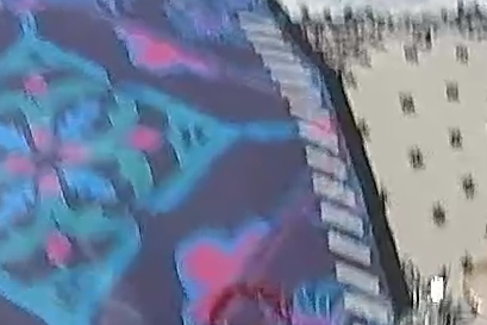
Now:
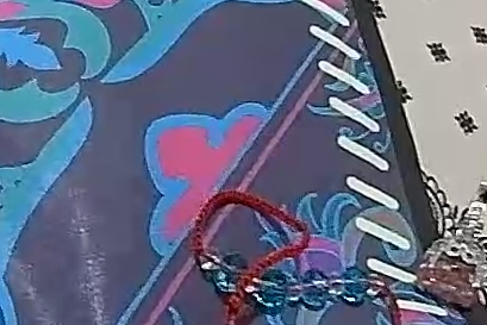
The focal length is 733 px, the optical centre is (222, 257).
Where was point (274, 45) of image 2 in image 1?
[277, 171]
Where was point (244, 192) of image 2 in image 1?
[253, 285]
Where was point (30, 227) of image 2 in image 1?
[100, 312]
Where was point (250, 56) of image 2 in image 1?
[258, 181]
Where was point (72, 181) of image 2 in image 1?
[128, 279]
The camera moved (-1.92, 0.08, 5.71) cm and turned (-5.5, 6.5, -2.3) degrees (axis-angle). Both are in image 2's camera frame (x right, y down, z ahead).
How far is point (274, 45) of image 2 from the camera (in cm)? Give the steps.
Same point in image 1: (277, 171)
Lens distortion: too large to triangulate
Depth ≈ 17.3 cm
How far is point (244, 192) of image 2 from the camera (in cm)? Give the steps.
Same point in image 1: (253, 285)
Lens distortion: small
With the camera's turn undone = (253, 285) rotated by (5.5, -6.5, 2.3) degrees = (170, 214)
Disparity in x = 170 - 244 = -74 px
Pixels from centre = 170 - 222 = -52 px
Depth = (focal length × move right - pixels from centre × move ahead) / disparity = (733 × (-1.92) - (-52) × 5.71) / (-74) = (-1407.36 - (-296.92)) / (-74) = -1110.44 / (-74) = 15.0 cm
